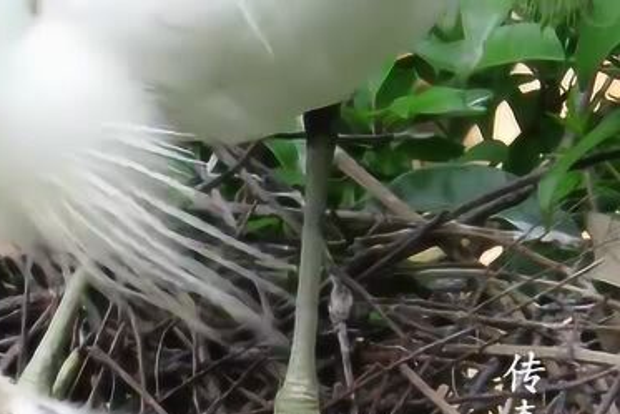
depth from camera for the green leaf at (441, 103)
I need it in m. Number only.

0.873

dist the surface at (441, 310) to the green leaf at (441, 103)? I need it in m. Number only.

0.091

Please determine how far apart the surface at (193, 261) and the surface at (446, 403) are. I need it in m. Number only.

0.099

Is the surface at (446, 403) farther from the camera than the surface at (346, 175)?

No.

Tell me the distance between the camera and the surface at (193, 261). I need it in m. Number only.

0.769

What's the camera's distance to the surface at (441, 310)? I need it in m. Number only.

0.827

